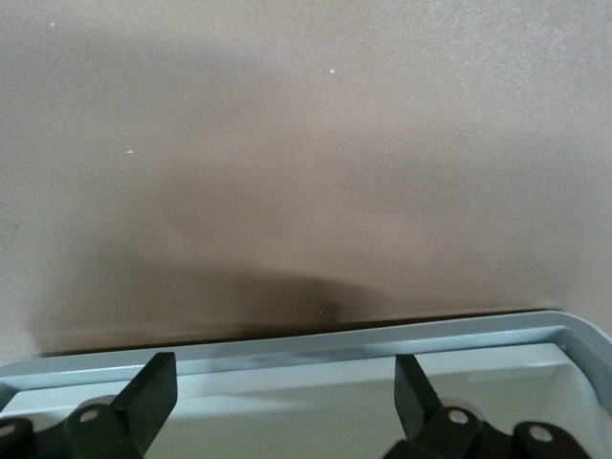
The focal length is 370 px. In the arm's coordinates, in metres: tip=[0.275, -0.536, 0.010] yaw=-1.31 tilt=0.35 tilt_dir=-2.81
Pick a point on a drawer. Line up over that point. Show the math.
Drawer: pixel (316, 347)
Spot straight below the gripper: (286, 357)
Gap right in the picture ≈ 0.014 m
Gap up in the picture ≈ 0.003 m
Picture right, in the arm's axes = (cos(yaw), sin(yaw)) = (cos(-1.31), sin(-1.31)) = (0.258, -0.966)
Picture up, in the arm's axes = (-sin(yaw), cos(yaw)) = (0.966, 0.258)
Move = gap right · picture right + gap up · picture up = 0.014 · (0.258, -0.966) + 0.003 · (0.966, 0.258) = (0.007, -0.013) m
Goal = tip + move = (0.275, -0.536) + (0.007, -0.013) = (0.282, -0.549) m
Length of the move = √(0.007² + (-0.013)²) = 0.015 m
Lined up before moving (within 0.02 m)? 0.015 < 0.02, so yes
